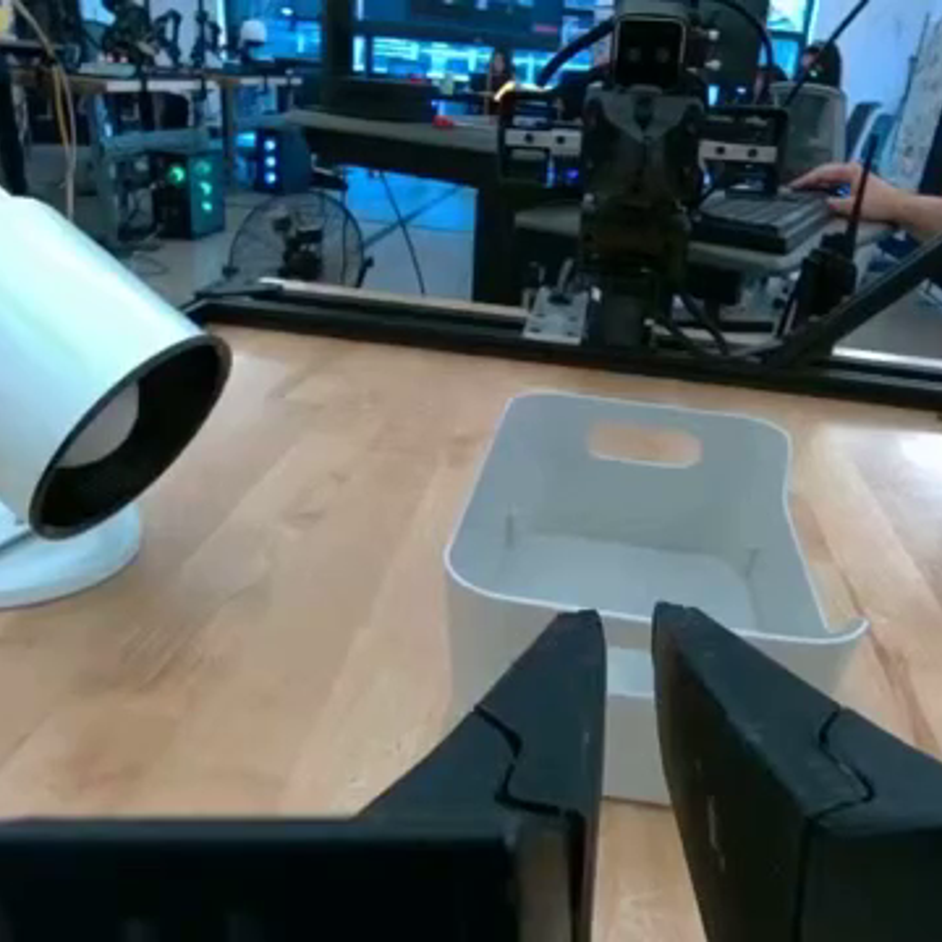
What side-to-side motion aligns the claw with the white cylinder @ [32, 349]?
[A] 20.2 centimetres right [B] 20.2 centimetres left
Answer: B
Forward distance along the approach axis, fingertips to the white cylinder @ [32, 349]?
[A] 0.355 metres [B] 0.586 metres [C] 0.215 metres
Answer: C
